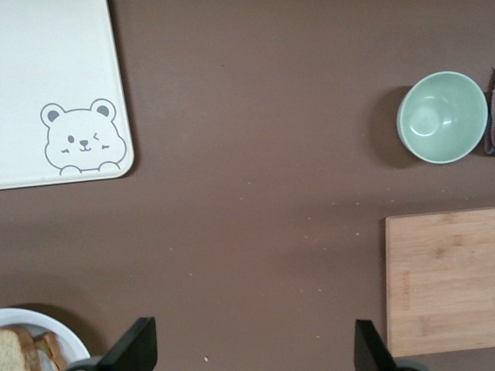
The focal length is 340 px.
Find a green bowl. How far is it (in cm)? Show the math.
Pixel: (442, 116)
Endpoints: (412, 87), (473, 148)
Size in pixels = √((473 - 412)² + (148 - 87)²) = 86 px
Real size ≈ 11.8 cm
Depth = focal length · real size / size in pixels = 340 · 11.8 / 86 = 46.7 cm
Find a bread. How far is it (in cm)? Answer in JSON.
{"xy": [20, 364], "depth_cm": 48.0}
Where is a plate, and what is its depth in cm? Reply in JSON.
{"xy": [36, 321], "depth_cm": 50.5}
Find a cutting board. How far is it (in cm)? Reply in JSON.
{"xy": [462, 273], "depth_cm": 53.5}
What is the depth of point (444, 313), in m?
0.55
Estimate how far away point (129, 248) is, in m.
0.52
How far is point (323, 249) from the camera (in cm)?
53.2
